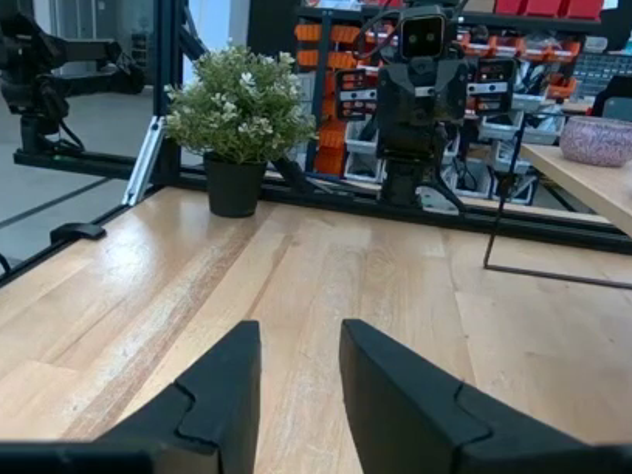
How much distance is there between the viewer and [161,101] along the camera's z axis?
0.708 meters

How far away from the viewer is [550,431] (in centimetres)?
6.4

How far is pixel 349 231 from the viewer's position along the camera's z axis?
26.72 inches

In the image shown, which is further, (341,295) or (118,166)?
(118,166)

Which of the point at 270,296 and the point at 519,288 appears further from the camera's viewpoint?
the point at 519,288

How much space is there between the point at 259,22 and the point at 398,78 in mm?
3876

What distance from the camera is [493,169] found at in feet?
7.562

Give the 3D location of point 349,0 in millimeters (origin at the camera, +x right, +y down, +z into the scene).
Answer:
(157, -1196, 2602)

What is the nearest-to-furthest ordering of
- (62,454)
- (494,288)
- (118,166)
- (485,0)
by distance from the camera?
(62,454), (494,288), (118,166), (485,0)

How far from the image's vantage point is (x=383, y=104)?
575 millimetres

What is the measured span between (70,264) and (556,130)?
2167 millimetres

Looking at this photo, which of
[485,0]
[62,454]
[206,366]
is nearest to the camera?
[62,454]

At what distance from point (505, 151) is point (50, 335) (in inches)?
85.74

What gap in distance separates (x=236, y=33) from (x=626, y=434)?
4.409 metres

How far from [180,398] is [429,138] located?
0.669 metres

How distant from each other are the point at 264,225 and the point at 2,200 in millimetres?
2597

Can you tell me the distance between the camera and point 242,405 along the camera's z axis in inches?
2.68

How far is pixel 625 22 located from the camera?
13.867ft

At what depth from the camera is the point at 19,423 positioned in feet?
0.939

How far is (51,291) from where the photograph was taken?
0.433 metres

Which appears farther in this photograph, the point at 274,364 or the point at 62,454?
the point at 274,364

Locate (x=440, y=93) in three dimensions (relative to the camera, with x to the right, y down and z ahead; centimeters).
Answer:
(12.2, -14.3, 52.4)

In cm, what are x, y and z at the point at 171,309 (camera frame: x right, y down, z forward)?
(-13.1, 6.5, 43.7)
